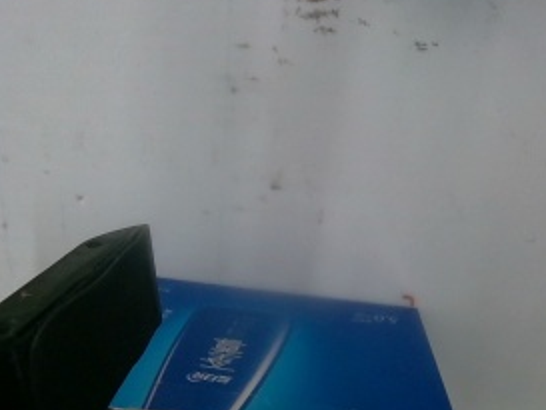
**Question:** Quick one: depth of point (227, 181)?
a. 51 millimeters
b. 180 millimeters
c. 336 millimeters
d. 96 millimeters
**Answer:** c

**Question:** Quick one: depth of point (455, 295)?
a. 323 millimeters
b. 178 millimeters
**Answer:** a

**Question:** Quick one: depth of point (513, 351)?
a. 323 millimeters
b. 178 millimeters
**Answer:** a

